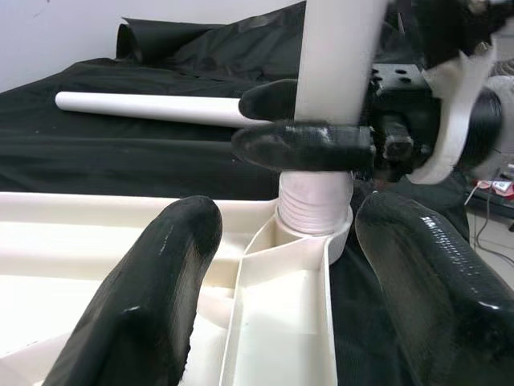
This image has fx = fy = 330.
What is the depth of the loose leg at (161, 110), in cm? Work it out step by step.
True size ≈ 2.5 cm
Edges: (161, 120), (163, 96)
Size in the image = sqrt((163 - 161)^2 + (120 - 96)^2) = 24 px
Depth = focal length * true size / size in the image = 330 * 2.5 / 24 = 34.4 cm
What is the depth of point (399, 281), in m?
0.076
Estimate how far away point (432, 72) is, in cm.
15.5
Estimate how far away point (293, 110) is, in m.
0.215
